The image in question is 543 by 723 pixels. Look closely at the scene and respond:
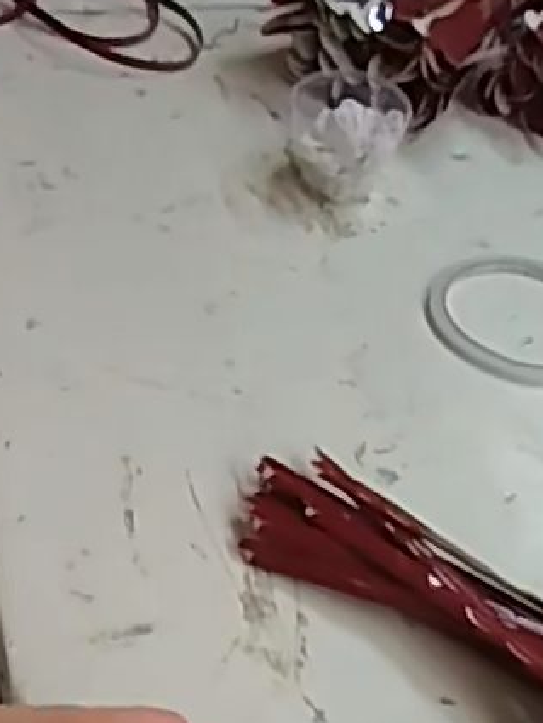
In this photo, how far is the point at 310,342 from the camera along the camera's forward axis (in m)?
0.496

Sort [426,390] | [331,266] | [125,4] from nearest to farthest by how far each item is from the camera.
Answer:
[426,390] < [331,266] < [125,4]

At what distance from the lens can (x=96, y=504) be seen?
1.357 ft

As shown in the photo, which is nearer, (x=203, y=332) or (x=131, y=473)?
(x=131, y=473)

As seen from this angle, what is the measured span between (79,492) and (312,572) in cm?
10.3

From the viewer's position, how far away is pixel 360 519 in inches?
15.94

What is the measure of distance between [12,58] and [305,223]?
23.3 cm

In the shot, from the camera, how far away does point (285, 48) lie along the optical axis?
0.665 metres

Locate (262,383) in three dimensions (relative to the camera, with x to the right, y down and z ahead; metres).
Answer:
(-0.004, 0.011, 0.476)

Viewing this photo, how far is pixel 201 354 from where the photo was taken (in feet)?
1.592

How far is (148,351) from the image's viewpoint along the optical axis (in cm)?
48.3

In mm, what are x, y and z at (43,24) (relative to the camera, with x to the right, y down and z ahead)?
(-149, -218, 679)

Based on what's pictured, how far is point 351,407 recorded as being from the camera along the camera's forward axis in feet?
1.544

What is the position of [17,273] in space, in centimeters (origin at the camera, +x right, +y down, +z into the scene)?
(-12.8, -4.4, 50.9)

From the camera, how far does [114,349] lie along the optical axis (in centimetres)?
48.1

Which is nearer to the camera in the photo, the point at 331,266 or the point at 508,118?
the point at 331,266

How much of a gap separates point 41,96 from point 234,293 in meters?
0.203

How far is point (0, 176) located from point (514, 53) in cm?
31.1

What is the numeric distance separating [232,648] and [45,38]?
17.93 inches

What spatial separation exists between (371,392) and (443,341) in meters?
0.054

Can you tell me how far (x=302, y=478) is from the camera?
0.417 m

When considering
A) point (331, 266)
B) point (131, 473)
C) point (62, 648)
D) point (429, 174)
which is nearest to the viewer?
point (62, 648)

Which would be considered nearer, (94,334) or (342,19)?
(94,334)
